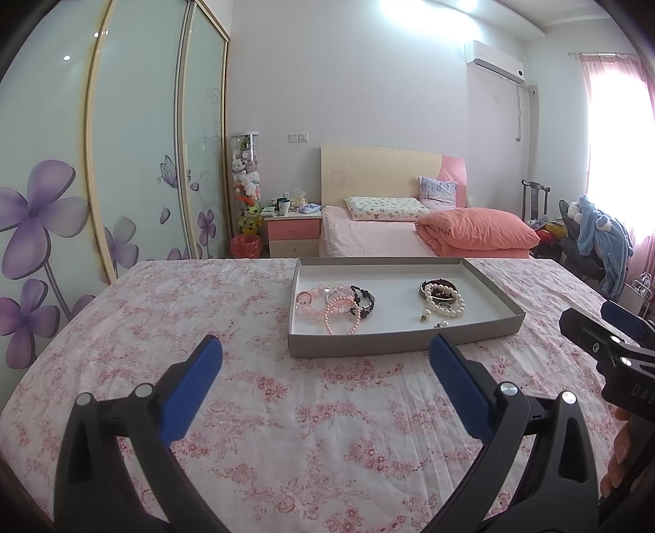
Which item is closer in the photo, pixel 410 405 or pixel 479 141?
pixel 410 405

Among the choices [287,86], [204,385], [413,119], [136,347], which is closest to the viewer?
[204,385]

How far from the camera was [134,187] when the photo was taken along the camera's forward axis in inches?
34.24

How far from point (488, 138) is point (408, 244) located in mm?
1946

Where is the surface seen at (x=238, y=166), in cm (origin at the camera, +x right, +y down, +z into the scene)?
(-74.6, -85.6, 191.8)

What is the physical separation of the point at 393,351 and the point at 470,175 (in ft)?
8.96

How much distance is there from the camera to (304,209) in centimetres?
206.6

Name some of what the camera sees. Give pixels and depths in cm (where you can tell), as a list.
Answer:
- floral-cloth tabletop (287, 410): 20.5 cm
- dark bangle (423, 291)
- dark bead bracelet (364, 301)
- shallow grey tray (393, 342): 26.3 cm

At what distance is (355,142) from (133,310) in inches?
88.30

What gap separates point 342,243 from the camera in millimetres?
1455

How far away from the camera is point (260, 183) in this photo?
2202 mm

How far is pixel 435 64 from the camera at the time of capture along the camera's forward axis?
175.6 centimetres

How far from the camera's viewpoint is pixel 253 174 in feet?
6.52

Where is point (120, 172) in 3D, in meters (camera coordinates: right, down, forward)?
(-0.887, -0.408, 0.748)

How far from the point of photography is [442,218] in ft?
4.28

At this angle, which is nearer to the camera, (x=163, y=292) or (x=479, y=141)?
(x=163, y=292)

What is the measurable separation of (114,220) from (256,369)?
3.255 feet

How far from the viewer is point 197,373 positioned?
76 mm
